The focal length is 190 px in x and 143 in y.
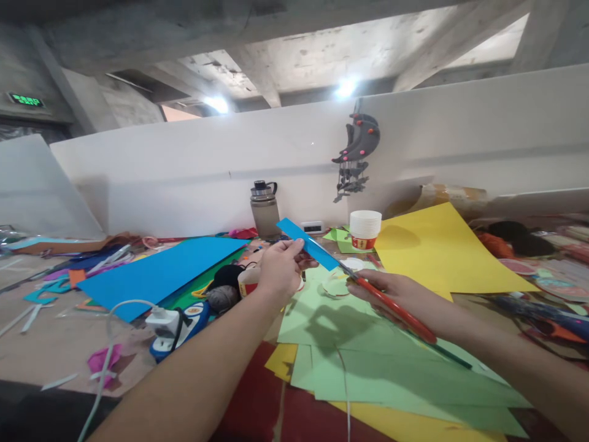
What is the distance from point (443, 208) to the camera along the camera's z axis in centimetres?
49.4

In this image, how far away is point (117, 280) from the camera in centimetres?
45.1

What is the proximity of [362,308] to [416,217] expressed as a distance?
0.336 meters

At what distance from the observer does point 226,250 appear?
55.4 centimetres

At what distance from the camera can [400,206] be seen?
2.065 feet

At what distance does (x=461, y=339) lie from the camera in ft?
0.643

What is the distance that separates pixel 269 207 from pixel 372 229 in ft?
1.002

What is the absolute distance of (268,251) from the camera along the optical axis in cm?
31.6

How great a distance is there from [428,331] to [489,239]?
0.462m

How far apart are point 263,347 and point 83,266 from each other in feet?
2.034

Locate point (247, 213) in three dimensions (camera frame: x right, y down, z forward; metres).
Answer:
(-0.164, -0.034, 0.655)

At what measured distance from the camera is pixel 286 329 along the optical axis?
11.79 inches

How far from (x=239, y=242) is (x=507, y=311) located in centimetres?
58.8

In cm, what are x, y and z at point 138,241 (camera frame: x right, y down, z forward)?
(-56.9, 9.7, 67.0)

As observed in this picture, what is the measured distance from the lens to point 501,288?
1.175ft

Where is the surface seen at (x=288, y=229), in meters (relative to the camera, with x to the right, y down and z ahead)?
(-0.013, 0.021, 0.346)

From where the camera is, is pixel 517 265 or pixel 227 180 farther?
pixel 227 180

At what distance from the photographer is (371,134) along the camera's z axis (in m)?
0.420

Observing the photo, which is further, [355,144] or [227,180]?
[227,180]

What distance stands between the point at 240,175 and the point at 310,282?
471 mm
